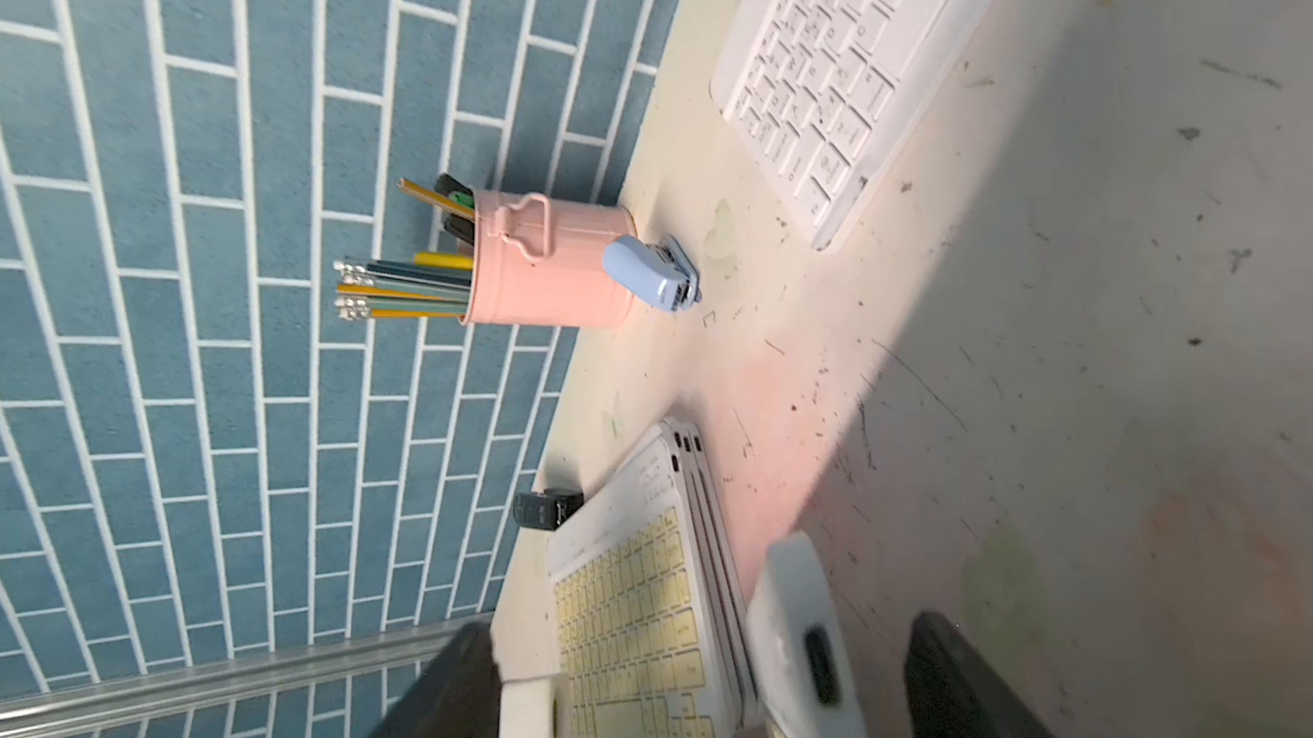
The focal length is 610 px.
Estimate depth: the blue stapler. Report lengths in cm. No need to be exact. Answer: 36 centimetres
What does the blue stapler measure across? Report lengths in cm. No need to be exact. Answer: 6 centimetres
